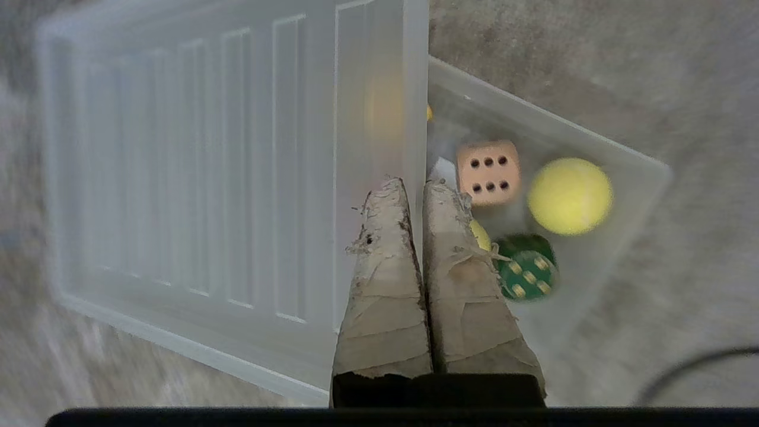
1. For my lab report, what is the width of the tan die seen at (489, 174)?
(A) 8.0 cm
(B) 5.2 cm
B
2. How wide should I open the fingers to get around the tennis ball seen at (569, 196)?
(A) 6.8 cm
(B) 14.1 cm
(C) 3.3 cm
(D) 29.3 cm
A
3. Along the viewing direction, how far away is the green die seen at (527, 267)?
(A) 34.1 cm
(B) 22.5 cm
A
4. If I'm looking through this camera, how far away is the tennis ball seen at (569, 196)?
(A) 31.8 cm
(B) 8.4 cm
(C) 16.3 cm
A
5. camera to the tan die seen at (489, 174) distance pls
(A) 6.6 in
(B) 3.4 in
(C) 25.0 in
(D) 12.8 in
D
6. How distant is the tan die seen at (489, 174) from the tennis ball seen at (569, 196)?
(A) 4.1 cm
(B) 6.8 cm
B
